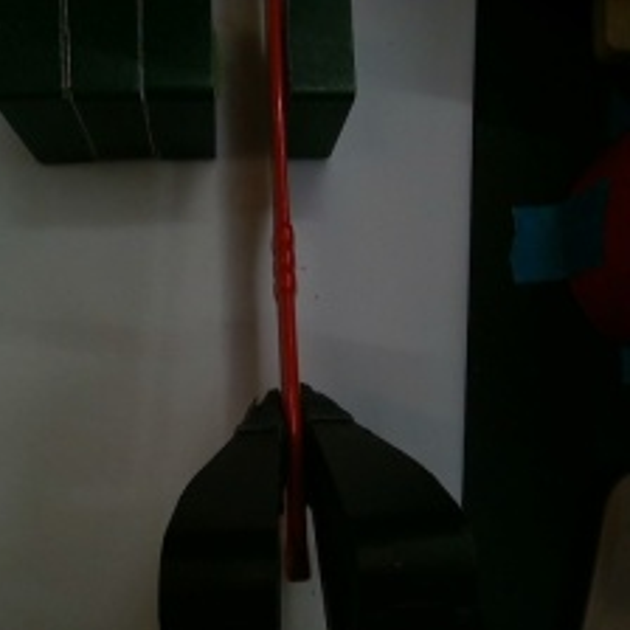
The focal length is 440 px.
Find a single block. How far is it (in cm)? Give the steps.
Position in the image: (319, 68)
Edge pixels: (291, 78), (352, 78)
Apparent span = 352 - 291 = 61 px
Real span ≈ 2.1 cm
Depth = focal length · real span / apparent span = 440 · 2.1 / 61 = 15.1 cm
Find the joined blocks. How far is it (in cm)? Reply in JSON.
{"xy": [102, 68], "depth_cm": 13.4}
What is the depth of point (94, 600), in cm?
16.2
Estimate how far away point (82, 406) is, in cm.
16.7
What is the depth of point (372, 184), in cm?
18.9
